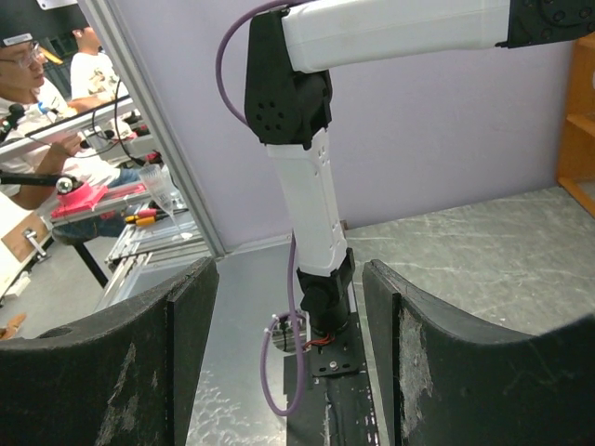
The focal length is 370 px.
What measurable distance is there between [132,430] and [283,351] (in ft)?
1.765

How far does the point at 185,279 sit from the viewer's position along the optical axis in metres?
0.116

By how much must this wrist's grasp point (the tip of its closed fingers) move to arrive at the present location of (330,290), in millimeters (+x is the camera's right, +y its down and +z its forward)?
(39, 81, 363)

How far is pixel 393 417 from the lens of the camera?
0.337 feet

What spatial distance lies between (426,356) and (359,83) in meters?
0.673

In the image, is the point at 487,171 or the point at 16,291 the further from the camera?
the point at 16,291

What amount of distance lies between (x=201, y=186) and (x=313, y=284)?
40.3 cm

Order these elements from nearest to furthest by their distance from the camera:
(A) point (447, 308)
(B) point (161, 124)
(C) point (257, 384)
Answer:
1. (A) point (447, 308)
2. (C) point (257, 384)
3. (B) point (161, 124)

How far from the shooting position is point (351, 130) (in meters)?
0.729

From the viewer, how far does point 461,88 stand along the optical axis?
68.3 centimetres

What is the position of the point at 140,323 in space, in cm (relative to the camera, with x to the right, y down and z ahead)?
(-3.7, 2.3, 8.2)

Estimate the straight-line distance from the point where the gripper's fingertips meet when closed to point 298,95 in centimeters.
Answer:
24.4

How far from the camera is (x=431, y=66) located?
0.663 metres

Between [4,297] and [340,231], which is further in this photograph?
[4,297]

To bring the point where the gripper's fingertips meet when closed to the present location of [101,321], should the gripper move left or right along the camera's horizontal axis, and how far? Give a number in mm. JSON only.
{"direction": "left", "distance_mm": 43}

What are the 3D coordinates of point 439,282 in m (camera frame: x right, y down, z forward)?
(0.234, 0.107, 0.632)

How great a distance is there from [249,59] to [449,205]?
0.614 metres

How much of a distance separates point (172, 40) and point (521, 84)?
0.644 m

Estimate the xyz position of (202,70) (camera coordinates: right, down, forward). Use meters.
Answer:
(-0.189, -0.278, 0.672)

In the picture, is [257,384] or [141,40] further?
[141,40]

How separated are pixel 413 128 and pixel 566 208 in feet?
1.102

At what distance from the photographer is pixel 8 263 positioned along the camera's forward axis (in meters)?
2.642

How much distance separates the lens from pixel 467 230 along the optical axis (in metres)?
0.725

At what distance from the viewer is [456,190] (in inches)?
31.40

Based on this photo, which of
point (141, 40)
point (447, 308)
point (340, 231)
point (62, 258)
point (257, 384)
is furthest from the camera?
point (62, 258)

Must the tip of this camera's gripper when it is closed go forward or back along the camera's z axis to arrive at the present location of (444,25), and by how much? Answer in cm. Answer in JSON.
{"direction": "forward", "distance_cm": 12.5}

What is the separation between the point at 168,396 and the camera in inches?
3.80
